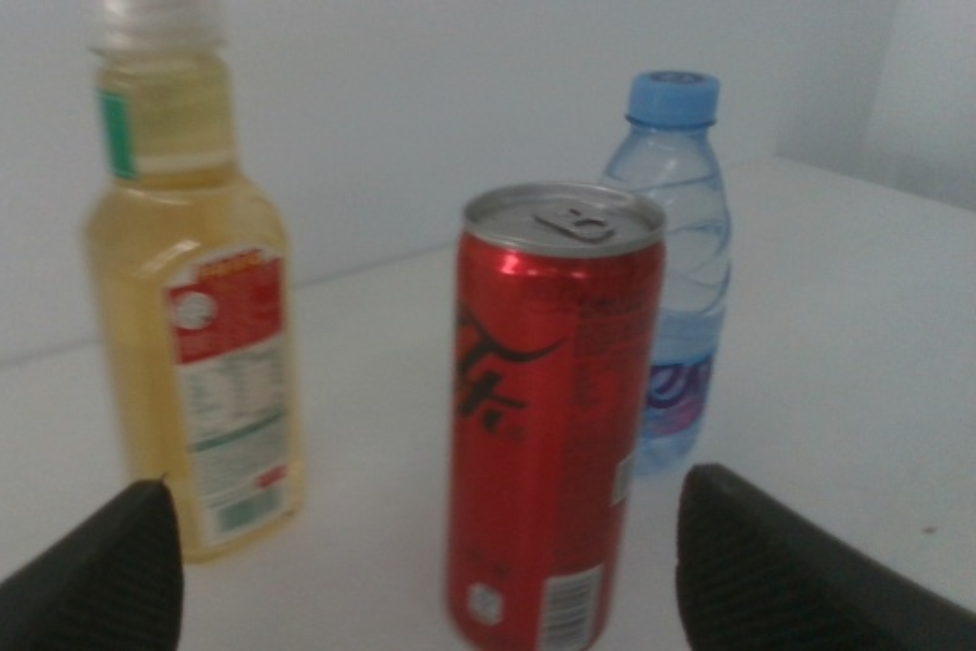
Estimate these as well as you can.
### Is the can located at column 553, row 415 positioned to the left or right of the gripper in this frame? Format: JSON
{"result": "right"}

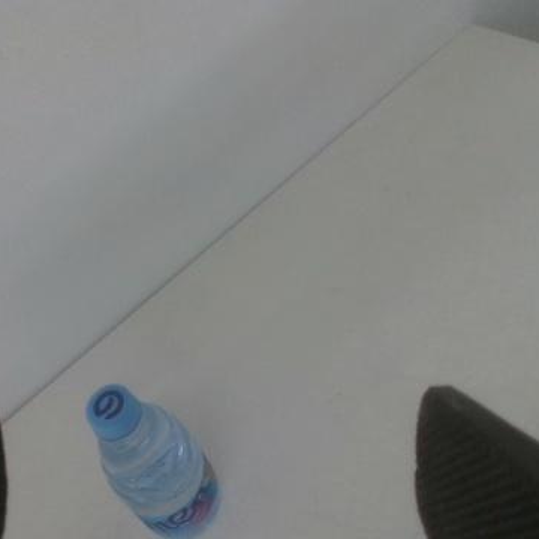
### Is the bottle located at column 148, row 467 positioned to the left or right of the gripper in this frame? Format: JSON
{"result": "left"}

